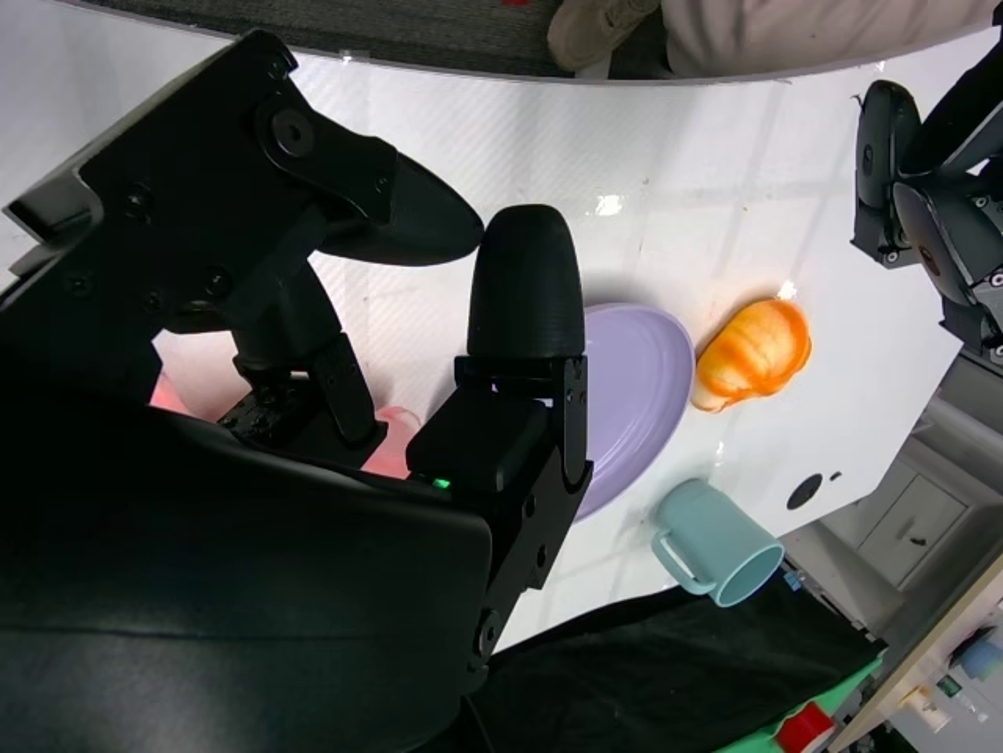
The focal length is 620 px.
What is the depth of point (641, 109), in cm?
33.0
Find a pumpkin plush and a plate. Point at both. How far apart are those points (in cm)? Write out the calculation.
Pumpkin plush: pixel (753, 353), depth ≈ 45.6 cm
Plate: pixel (635, 385), depth ≈ 45.7 cm
Gap in the image plane ≈ 9.0 cm
Depth gap = 45.7 - 45.6 = 0.1 cm
Straight-line distance = √(gap in the image plane² + depth gap²) = √(9.0² + 0.1²) = 9.0 cm
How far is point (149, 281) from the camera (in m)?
0.068
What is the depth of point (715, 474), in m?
0.601
